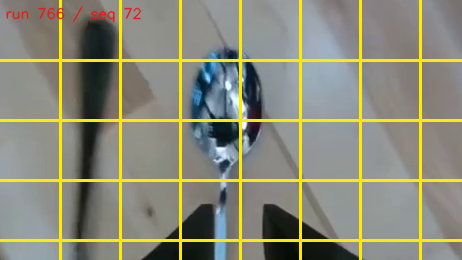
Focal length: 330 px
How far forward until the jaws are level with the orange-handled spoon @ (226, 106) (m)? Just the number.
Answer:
0.054
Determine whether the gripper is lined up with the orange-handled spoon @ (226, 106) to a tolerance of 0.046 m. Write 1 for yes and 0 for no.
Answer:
1
